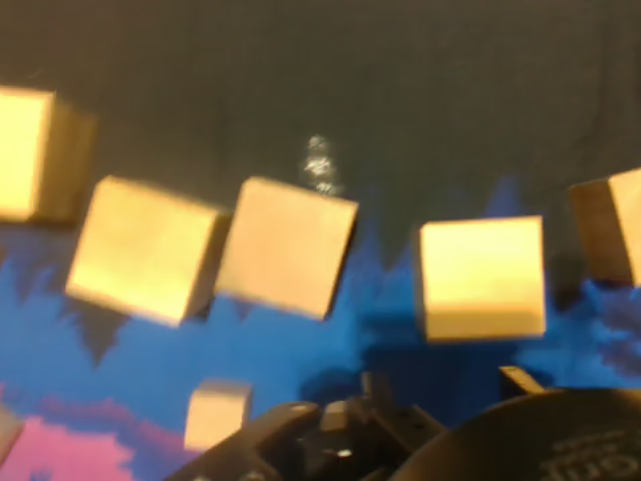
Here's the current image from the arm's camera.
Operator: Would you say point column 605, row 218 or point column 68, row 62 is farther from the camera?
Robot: point column 68, row 62
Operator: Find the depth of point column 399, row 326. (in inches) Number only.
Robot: 14.4
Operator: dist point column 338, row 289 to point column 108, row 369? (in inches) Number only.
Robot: 5.8
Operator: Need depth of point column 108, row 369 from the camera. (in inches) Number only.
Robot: 14.5
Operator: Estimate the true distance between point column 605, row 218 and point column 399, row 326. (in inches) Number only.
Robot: 5.2
